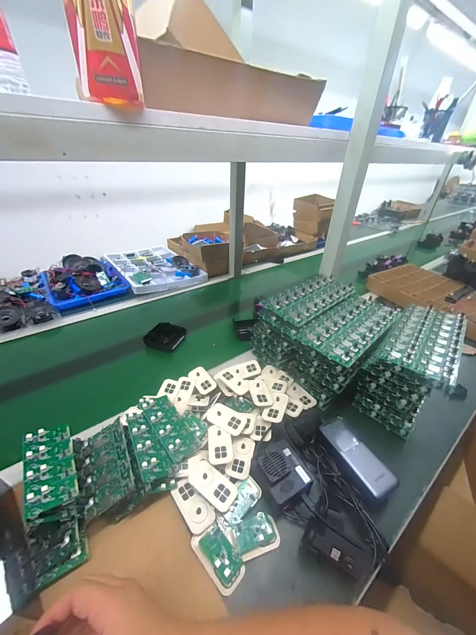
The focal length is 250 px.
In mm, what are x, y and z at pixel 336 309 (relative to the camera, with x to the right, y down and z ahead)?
(221, -19, 566)

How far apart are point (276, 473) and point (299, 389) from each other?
0.706 feet

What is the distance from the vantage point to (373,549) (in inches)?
13.31

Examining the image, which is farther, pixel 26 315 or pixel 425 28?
pixel 425 28

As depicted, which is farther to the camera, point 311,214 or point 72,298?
point 311,214

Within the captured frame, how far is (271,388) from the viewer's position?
561 millimetres

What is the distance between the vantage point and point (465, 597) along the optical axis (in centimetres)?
69.8

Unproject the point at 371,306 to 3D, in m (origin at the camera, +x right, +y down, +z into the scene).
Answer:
(0.305, -0.025, 0.572)

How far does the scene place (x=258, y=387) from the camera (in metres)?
0.542

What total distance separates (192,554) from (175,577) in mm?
29

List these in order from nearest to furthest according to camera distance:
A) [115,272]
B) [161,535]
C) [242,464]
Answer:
[161,535] < [242,464] < [115,272]

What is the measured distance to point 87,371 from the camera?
0.635 metres

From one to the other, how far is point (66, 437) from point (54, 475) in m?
0.059

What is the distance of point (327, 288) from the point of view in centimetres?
64.4

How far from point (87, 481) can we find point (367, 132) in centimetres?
80.2

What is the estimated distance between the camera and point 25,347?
0.768 m

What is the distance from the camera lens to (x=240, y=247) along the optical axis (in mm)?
1042

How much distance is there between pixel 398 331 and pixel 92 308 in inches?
34.56

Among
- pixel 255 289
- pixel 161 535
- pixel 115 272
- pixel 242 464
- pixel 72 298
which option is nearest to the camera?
pixel 161 535

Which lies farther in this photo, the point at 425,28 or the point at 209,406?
the point at 425,28

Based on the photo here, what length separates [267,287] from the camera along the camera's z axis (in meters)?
1.214

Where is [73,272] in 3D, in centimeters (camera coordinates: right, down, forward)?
(-58.9, -16.0, 89.6)

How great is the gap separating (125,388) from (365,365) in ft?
1.938
